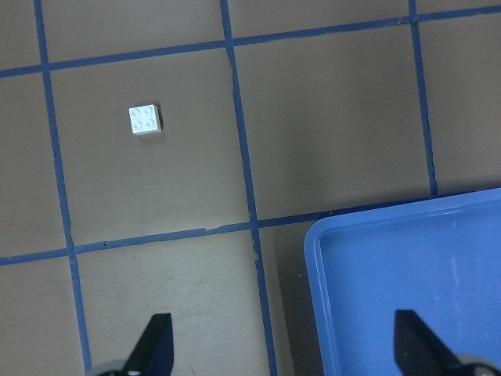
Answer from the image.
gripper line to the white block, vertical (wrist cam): 109 millimetres up
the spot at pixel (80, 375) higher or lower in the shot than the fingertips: lower
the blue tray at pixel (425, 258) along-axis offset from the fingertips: 313 millimetres
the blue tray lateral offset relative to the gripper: 212 millimetres right
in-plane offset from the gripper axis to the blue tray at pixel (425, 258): 212 millimetres right, then 68 millimetres down
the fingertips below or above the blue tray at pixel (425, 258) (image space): below
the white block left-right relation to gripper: left
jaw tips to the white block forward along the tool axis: 305 millimetres
